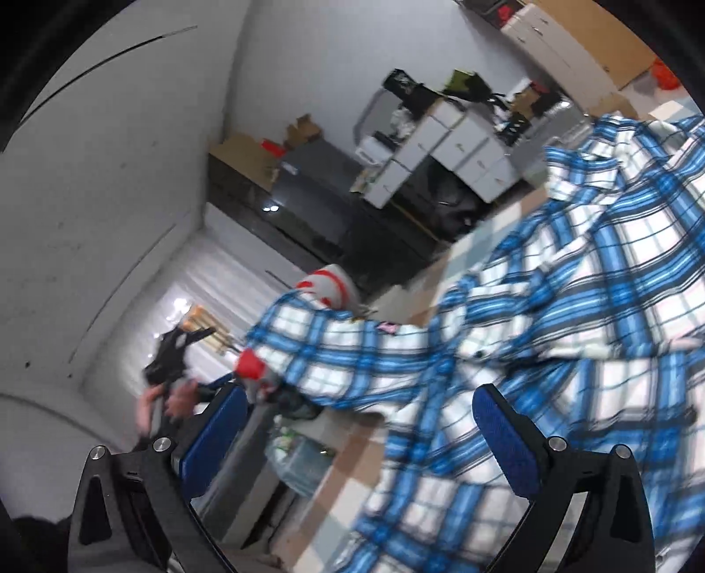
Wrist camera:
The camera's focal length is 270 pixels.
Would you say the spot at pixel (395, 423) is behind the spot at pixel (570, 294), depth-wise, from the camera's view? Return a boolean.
true
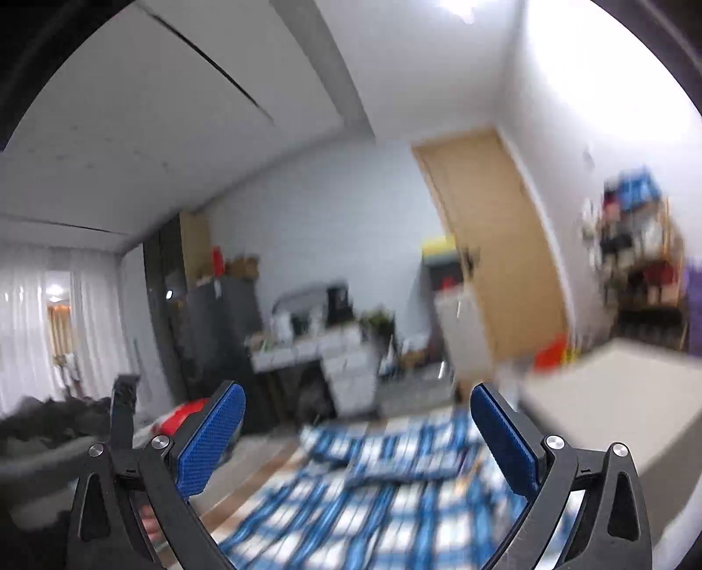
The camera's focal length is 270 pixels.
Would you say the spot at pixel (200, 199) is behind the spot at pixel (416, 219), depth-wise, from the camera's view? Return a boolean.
true
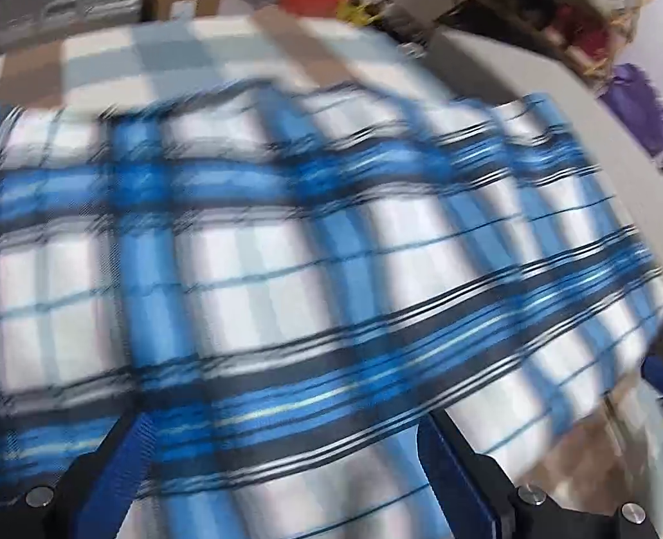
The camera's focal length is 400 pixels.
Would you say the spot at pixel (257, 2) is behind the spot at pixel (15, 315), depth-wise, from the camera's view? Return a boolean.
true
